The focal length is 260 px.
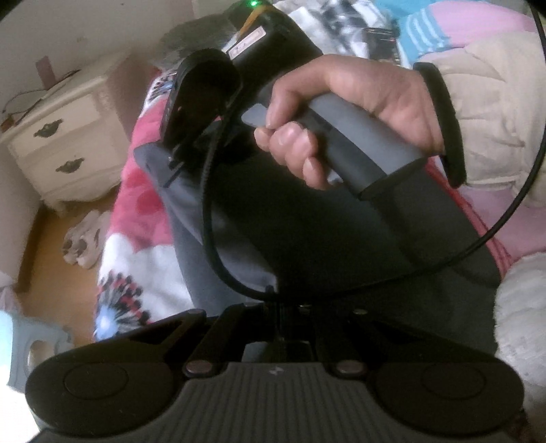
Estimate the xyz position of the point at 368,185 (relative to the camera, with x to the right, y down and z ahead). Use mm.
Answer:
(48, -24, 126)

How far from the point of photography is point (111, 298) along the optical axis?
0.784 ft

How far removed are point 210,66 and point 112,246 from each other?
0.825 feet

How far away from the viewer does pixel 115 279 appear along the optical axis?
0.826 ft

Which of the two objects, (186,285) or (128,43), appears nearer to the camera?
(186,285)

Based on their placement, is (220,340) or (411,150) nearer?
(220,340)

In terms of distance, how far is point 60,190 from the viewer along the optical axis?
0.792 m

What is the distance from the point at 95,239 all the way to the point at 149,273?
76.8cm

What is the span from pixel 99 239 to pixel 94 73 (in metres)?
0.619

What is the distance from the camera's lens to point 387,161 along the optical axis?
0.121 metres

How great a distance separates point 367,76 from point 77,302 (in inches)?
41.06

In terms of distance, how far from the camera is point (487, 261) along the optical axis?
255mm

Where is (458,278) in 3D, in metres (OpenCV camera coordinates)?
(0.219, 0.055, 0.246)

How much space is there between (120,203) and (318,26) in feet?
1.802

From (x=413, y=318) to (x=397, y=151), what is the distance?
0.184m

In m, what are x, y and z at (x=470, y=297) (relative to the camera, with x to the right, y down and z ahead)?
(0.233, 0.077, 0.232)

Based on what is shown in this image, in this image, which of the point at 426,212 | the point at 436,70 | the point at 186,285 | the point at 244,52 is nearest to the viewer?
the point at 436,70

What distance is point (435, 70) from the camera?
0.109 m

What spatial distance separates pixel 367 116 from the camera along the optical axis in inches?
5.17

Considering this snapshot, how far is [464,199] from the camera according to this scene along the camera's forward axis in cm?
31.1

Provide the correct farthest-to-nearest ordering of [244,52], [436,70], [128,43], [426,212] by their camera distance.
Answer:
[128,43], [426,212], [244,52], [436,70]

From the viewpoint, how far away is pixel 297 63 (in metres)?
0.154
